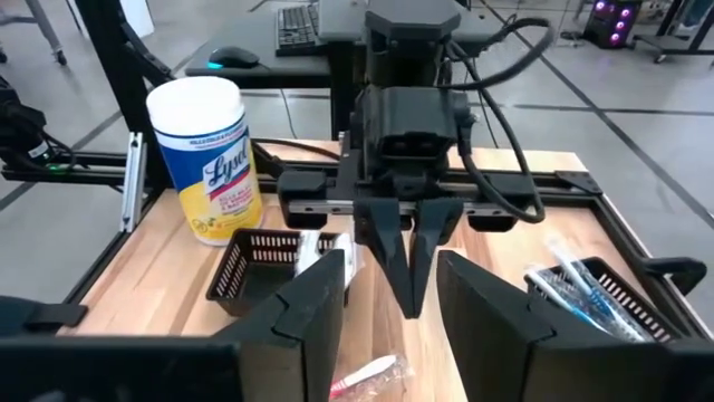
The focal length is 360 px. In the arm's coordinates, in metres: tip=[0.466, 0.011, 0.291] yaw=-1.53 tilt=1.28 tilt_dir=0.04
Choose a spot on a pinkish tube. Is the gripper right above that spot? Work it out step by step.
Pinkish tube: pixel (365, 375)
Where the gripper would land: below the picture
Gap right in the picture ≈ 0.002 m
Gap up in the picture ≈ 0.114 m
Picture right, in the arm's axes = (cos(yaw), sin(yaw)) = (cos(-1.53), sin(-1.53)) = (0.041, -0.999)
Picture up, in the arm's axes = (-sin(yaw), cos(yaw)) = (0.999, 0.041)
Move = gap right × picture right + gap up × picture up = 0.002 × (0.041, -0.999) + 0.114 × (0.999, 0.041) = (0.114, 0.003) m
New position = tip + move = (0.466, 0.011) + (0.114, 0.003) = (0.580, 0.014) m
Distance to move = √(0.114² + 0.003²) = 0.114 m
Lined up (within 0.02 m)? 0.114 ≥ 0.02, so no
